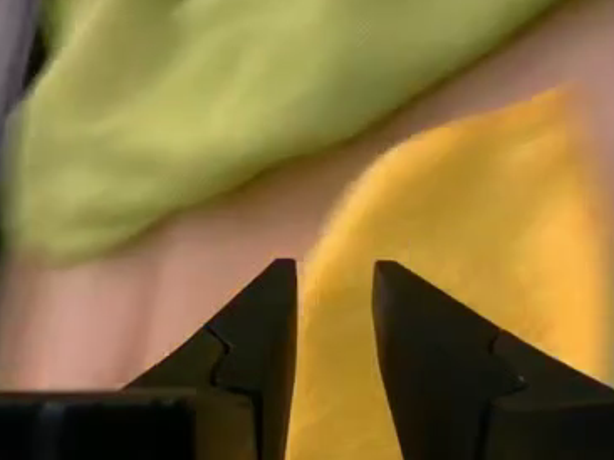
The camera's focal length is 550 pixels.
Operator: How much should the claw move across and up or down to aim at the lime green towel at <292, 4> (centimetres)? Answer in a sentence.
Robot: To aim the arm at the lime green towel at <292, 4>, jog it 1.1 cm to the left and 5.2 cm up.
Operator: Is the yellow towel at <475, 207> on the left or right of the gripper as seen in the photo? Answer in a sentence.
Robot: Horizontally, the yellow towel at <475, 207> is offset from the gripper to the right.
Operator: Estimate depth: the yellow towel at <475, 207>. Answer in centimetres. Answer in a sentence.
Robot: The z-distance from the camera to the yellow towel at <475, 207> is 18.2 cm.
